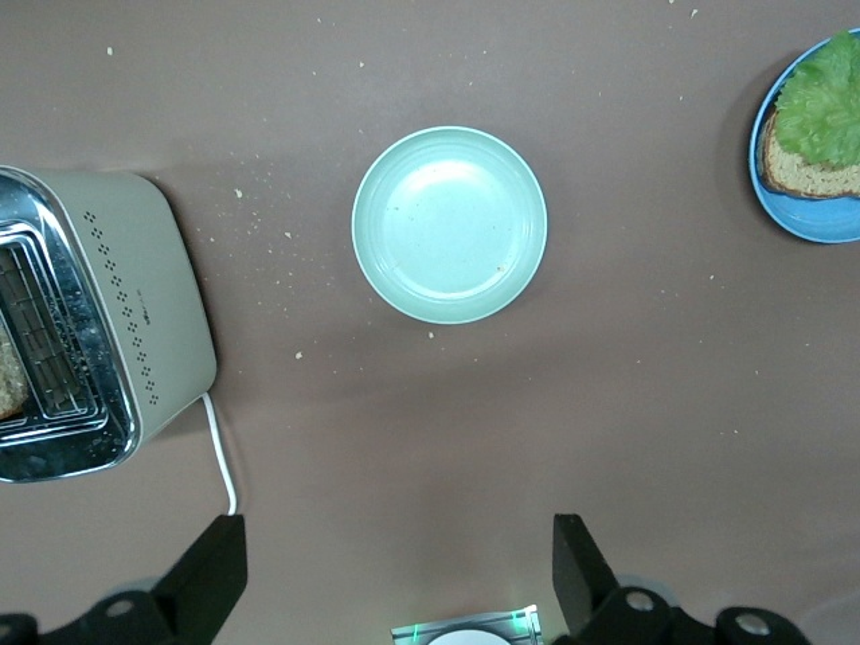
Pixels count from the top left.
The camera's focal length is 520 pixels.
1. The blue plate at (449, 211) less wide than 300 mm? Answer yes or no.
Yes
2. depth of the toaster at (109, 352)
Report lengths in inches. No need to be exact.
About 16 in from the camera.
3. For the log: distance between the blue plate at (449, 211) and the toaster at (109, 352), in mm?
roughly 334 mm
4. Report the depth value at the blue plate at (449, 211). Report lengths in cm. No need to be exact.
The blue plate at (449, 211) sits about 54 cm away.
